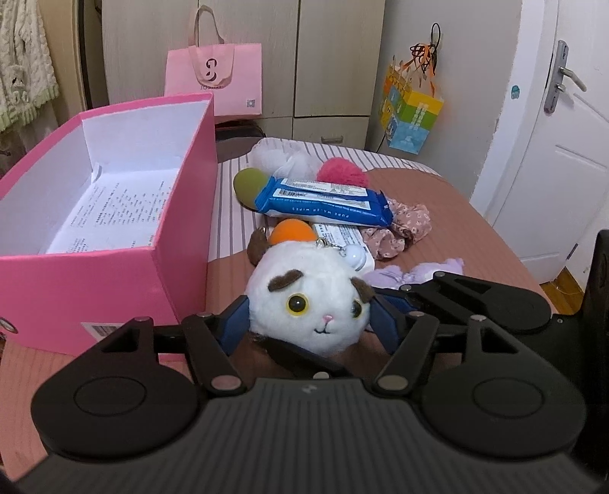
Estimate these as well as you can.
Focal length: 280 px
Operator: How much deeper does the spot at pixel (x=378, y=56) sit in the image than the spot at pixel (x=515, y=256)?
Robot: Approx. 68.2 centimeters
Operator: Which has the larger depth value, the spot at pixel (x=80, y=279) or the spot at pixel (x=118, y=170)?
Robot: The spot at pixel (x=118, y=170)
Operator: The spot at pixel (x=306, y=248) to the spot at pixel (x=101, y=96), how far?
Robot: Approx. 113.8 centimeters
